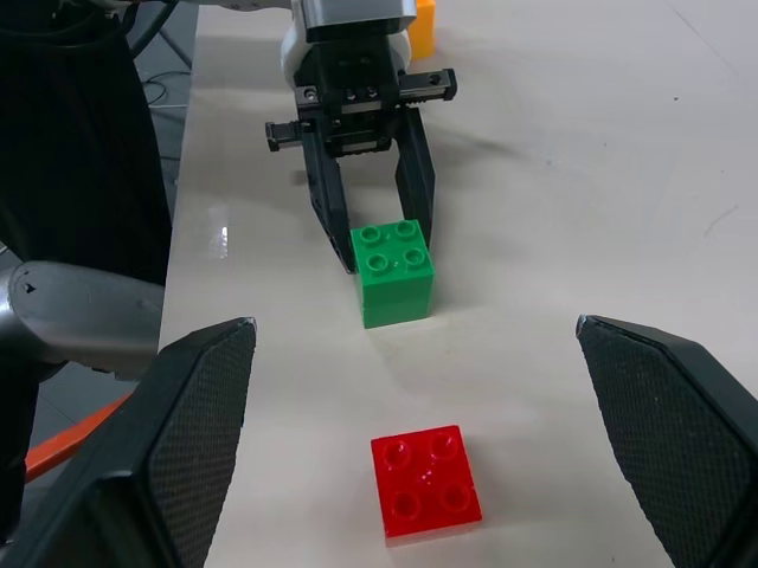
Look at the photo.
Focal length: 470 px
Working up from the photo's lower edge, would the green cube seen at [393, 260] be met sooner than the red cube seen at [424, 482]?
no
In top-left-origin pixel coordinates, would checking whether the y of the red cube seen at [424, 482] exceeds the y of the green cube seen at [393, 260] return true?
yes
